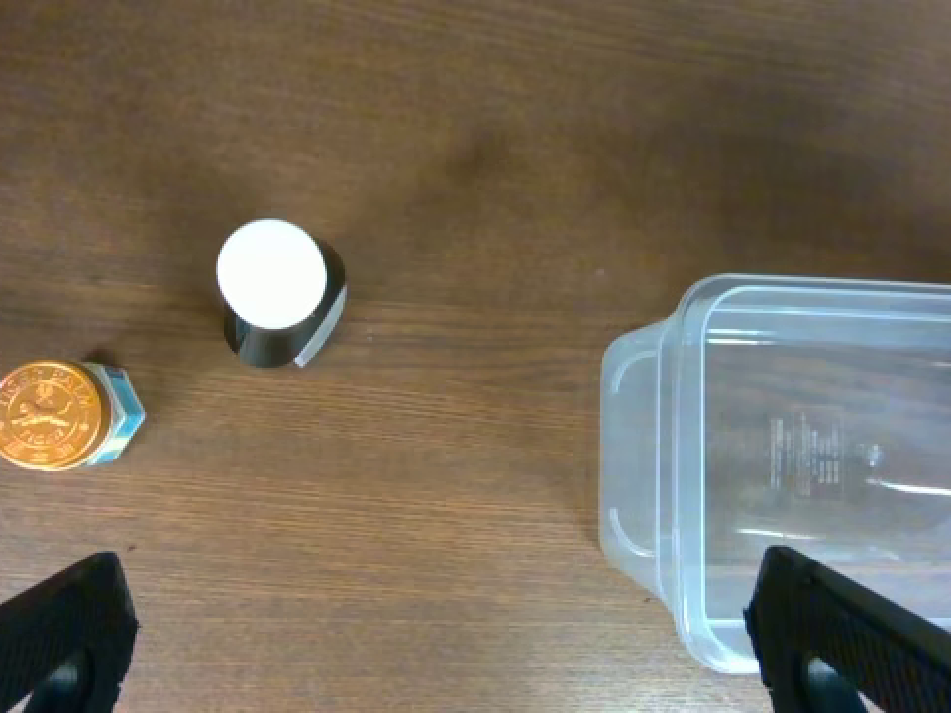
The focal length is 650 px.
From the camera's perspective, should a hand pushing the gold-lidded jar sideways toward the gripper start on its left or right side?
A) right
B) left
B
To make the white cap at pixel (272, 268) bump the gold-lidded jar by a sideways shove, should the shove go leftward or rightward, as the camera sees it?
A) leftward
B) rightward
A
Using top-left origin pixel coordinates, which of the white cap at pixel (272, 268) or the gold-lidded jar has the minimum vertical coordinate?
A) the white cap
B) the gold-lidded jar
A
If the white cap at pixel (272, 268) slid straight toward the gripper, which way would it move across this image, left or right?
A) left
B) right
B
